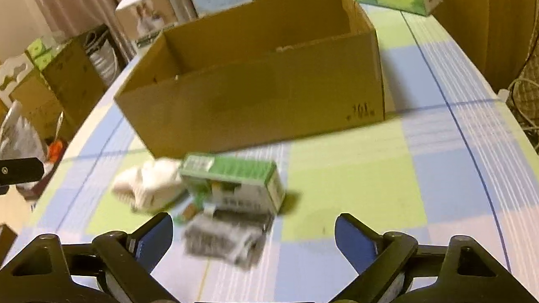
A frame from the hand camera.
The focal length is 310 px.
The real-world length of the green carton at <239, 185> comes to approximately 0.118 metres.
